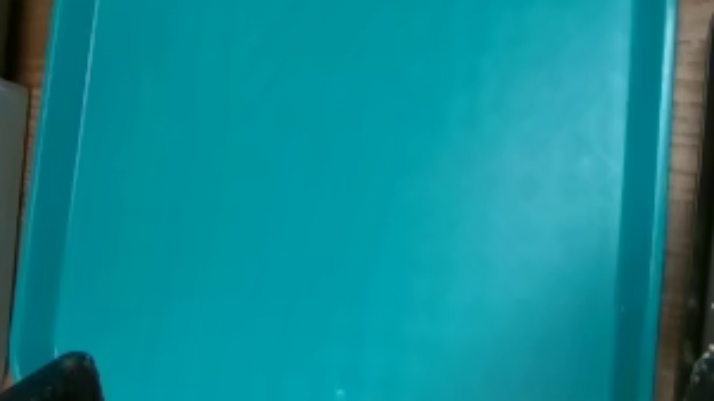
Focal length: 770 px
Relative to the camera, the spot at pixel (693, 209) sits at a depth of 12 inches.
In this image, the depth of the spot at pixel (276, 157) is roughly 14 inches.
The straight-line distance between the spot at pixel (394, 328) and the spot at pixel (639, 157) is 5 inches.
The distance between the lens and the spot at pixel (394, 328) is 13 inches.
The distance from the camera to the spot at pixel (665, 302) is 12 inches.
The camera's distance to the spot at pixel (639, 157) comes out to 12 inches.
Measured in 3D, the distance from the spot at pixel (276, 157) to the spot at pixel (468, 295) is 4 inches.
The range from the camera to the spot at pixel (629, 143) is 12 inches.
